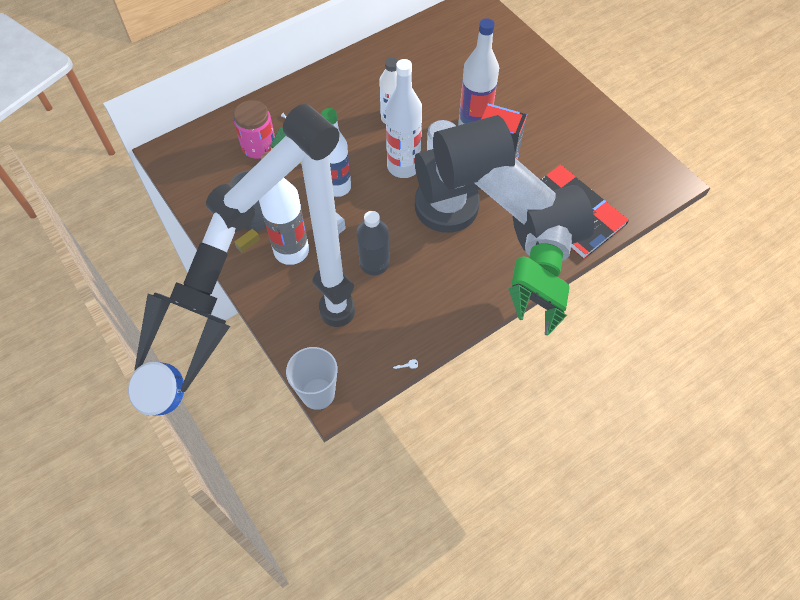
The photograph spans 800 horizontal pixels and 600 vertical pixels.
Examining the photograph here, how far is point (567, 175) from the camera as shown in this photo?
1640 mm

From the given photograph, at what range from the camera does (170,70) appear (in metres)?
3.07

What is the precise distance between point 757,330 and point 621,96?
111.7 cm

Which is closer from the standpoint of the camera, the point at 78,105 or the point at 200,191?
the point at 200,191

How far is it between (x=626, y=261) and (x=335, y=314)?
1.50 m

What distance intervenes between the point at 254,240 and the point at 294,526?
99.8 cm

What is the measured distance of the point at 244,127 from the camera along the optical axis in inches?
62.89

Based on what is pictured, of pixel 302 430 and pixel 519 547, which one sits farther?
pixel 302 430

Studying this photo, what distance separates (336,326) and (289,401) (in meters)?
0.95

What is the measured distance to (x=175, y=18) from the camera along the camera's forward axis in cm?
318.2

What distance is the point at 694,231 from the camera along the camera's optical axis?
2.67m

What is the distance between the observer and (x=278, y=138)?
5.471 ft

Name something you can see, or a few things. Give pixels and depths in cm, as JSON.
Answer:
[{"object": "can", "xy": [155, 388], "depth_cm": 115.9}]

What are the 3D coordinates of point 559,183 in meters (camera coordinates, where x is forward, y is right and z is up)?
(1.629, 0.356, 0.260)

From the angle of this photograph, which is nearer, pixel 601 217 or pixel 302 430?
pixel 601 217

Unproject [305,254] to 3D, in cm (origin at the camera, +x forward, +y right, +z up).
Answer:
(154.7, -20.0, 9.6)

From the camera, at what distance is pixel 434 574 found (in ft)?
6.88

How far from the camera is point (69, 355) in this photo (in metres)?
2.43
